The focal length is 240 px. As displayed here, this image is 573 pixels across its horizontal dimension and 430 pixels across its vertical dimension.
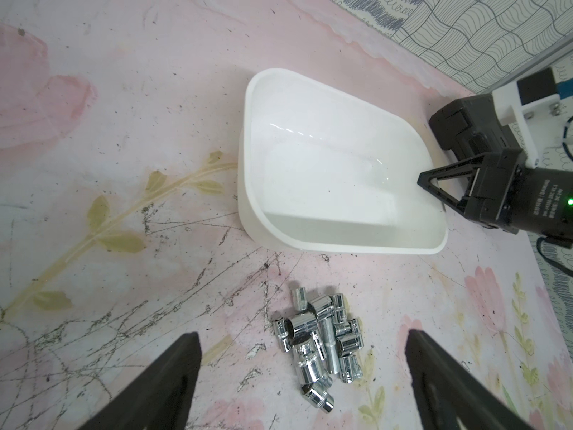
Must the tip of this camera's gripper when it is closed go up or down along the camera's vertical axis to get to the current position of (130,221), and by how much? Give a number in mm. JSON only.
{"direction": "up", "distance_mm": 44}

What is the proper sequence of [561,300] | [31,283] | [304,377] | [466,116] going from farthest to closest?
[561,300]
[466,116]
[304,377]
[31,283]

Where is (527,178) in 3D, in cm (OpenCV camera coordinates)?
(22.9, -3.2, 21.1)

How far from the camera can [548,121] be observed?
0.212 metres

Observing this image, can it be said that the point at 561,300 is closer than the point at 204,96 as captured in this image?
No

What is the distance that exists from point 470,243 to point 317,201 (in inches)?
12.31

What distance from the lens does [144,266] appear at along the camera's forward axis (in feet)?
0.626

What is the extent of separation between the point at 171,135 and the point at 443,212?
0.982 ft

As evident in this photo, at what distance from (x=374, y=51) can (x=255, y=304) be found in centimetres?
45.6

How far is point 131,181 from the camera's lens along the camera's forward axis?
20.3cm

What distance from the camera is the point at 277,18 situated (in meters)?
0.336

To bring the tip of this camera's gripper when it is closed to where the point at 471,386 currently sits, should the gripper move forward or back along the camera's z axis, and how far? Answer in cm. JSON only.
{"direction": "back", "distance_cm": 3.3}

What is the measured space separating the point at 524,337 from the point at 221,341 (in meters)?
0.503

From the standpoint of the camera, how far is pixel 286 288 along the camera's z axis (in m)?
0.234

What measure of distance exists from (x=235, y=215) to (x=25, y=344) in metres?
0.149

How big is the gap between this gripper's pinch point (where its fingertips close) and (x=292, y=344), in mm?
131

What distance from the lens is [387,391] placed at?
249 millimetres

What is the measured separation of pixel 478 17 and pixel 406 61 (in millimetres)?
179

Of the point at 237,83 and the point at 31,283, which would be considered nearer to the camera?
the point at 31,283

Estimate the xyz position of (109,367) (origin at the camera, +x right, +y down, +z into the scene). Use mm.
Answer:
(-114, 93, 167)

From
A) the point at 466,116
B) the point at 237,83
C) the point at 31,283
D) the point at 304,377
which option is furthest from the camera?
the point at 466,116

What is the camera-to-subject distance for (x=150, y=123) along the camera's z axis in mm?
223

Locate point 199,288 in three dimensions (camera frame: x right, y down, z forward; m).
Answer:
(-0.070, 0.055, 0.202)

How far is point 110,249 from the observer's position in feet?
0.607

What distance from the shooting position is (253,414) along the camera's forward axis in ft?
0.633

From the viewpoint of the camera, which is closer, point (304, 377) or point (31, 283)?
point (31, 283)

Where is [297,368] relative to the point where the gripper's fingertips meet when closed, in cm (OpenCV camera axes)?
(0.3, 7.6, 11.4)
